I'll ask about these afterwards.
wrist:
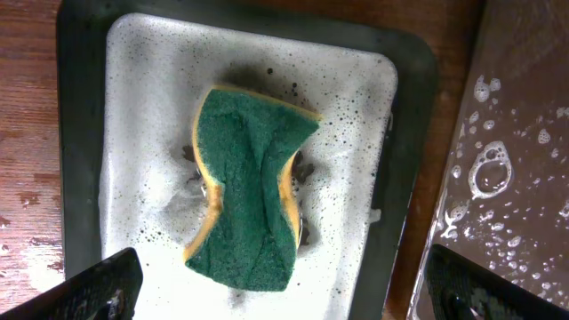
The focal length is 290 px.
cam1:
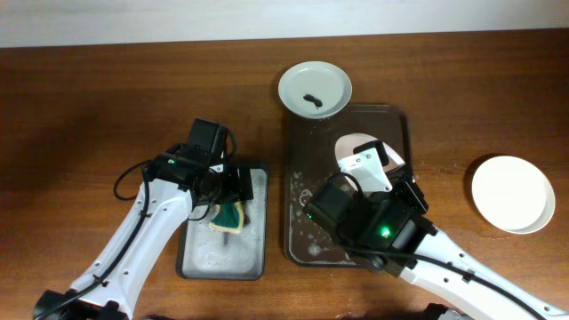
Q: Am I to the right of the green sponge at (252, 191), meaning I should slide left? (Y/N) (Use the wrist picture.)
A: Y
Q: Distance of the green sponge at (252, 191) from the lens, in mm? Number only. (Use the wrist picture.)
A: 160
